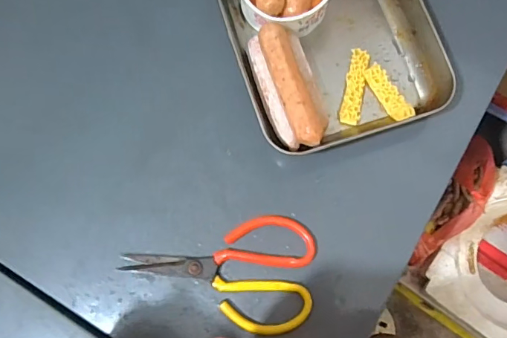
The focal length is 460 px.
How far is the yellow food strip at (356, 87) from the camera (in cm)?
48.0
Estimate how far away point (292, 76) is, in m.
0.421
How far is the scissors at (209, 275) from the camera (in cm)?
42.1
